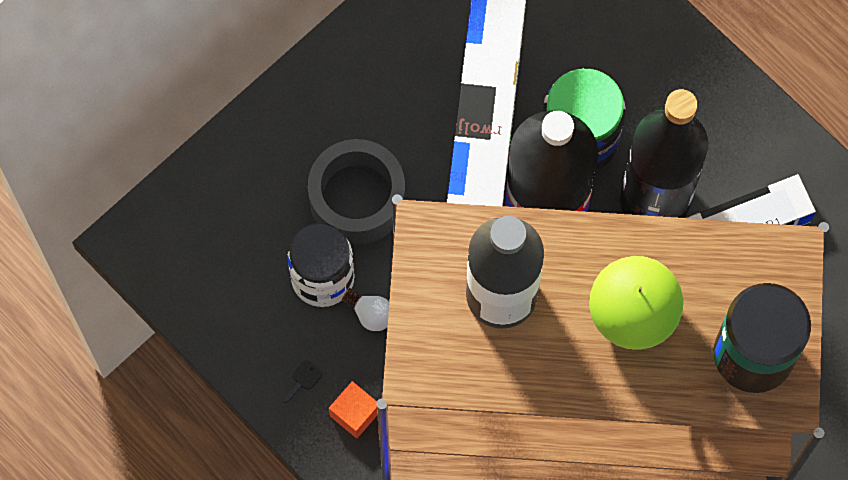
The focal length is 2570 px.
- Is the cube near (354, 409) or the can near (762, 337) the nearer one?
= can
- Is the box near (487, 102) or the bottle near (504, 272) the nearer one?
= bottle
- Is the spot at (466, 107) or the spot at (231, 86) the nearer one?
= spot at (466, 107)
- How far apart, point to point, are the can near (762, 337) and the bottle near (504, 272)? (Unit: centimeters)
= 23
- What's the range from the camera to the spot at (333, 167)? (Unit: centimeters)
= 277
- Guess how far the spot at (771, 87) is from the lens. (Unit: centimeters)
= 282
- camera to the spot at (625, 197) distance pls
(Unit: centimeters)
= 274
